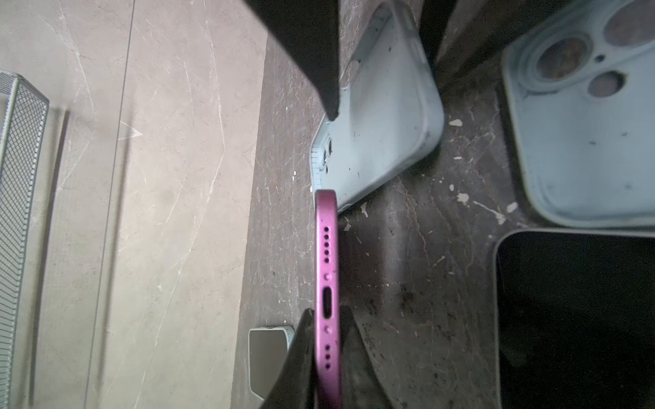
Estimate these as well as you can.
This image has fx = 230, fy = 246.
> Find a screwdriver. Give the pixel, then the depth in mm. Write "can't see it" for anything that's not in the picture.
can't see it
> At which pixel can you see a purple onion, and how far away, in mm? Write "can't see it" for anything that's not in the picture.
can't see it
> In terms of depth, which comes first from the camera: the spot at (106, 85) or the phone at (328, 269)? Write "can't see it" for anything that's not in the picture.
phone at (328, 269)
